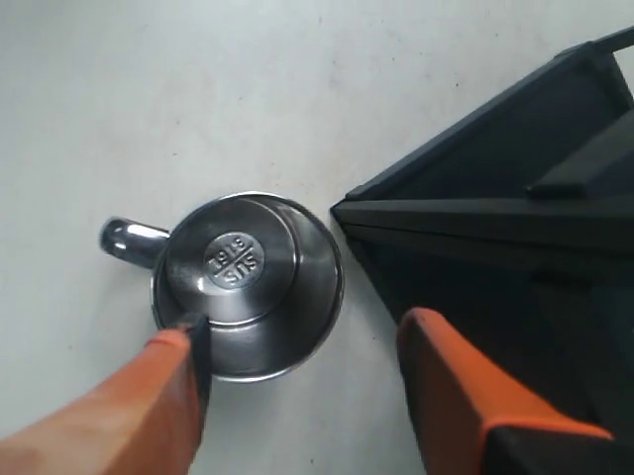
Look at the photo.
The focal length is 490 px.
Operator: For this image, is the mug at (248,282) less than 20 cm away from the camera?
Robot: No.
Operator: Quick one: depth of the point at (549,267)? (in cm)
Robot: I'd say 14.0 cm.
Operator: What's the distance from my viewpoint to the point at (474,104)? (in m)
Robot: About 0.326 m.
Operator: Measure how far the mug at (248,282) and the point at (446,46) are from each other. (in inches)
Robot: About 7.8 in, straight-line.
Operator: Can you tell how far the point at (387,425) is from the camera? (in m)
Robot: 0.315 m.
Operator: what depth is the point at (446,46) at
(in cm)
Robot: 32.1 cm from the camera.
